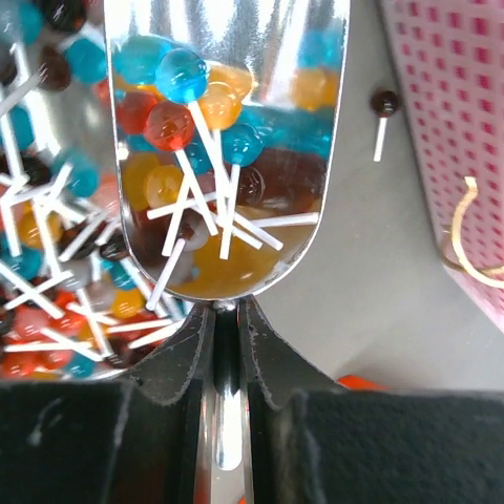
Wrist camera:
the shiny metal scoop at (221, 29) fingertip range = 90 mm
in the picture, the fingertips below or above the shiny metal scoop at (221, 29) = below
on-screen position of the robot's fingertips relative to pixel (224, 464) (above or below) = above
